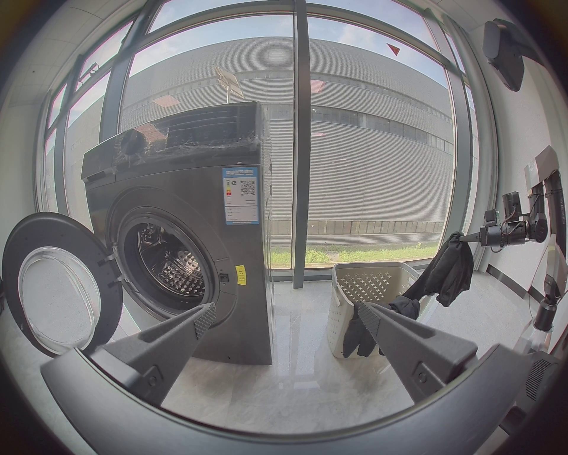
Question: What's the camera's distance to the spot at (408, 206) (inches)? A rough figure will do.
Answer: 37

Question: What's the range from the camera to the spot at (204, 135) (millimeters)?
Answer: 238

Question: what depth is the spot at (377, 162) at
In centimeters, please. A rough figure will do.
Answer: 85

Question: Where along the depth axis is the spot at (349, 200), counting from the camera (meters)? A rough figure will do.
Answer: 0.92

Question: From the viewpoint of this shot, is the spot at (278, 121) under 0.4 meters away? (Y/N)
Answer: N.

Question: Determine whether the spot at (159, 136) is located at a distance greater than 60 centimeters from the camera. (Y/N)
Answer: N.

